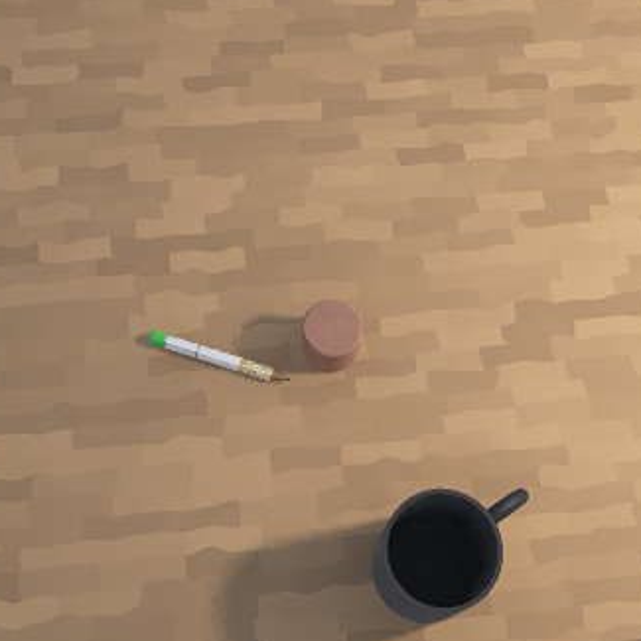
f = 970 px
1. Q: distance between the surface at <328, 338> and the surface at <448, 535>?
0.155 m
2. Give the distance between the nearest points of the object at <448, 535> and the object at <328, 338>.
0.110 m
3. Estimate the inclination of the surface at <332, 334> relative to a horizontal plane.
0°
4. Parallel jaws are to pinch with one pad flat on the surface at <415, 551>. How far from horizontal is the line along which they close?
90°
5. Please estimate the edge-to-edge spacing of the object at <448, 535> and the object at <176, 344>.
0.120 m
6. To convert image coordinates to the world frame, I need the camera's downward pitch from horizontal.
69°
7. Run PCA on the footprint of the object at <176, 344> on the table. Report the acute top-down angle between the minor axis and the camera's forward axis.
18°
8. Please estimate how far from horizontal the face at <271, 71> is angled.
0°
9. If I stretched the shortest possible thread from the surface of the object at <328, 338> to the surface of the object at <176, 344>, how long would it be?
0.018 m
